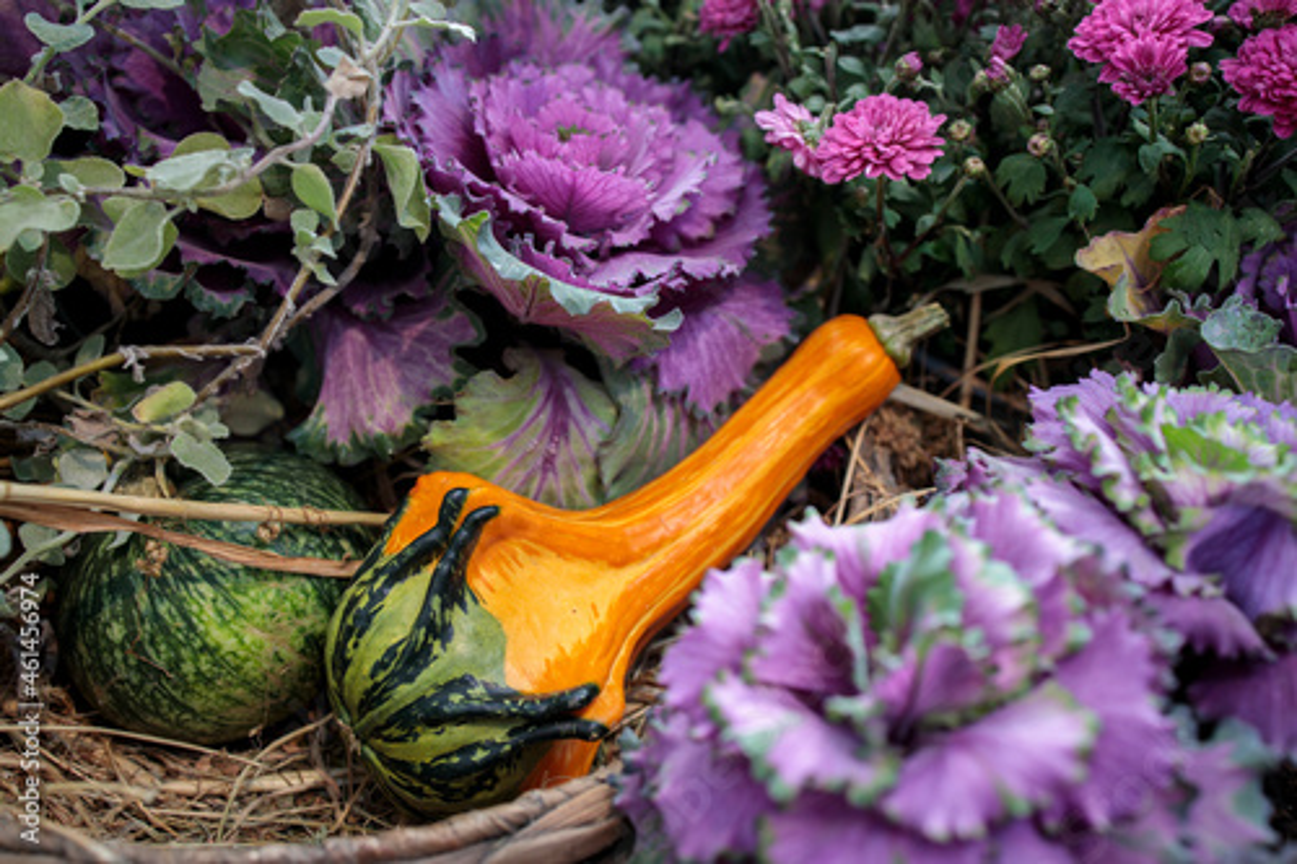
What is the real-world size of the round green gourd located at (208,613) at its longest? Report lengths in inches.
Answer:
Roughly 4.3 inches.
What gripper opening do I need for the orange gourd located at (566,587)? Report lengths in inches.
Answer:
Roughly 3.7 inches.
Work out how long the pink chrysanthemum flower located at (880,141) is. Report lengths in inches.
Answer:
Roughly 1.8 inches.
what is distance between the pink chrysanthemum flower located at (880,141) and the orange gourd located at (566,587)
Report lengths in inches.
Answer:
Roughly 7.1 inches.
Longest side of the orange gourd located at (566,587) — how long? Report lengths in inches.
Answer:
Roughly 9.1 inches.
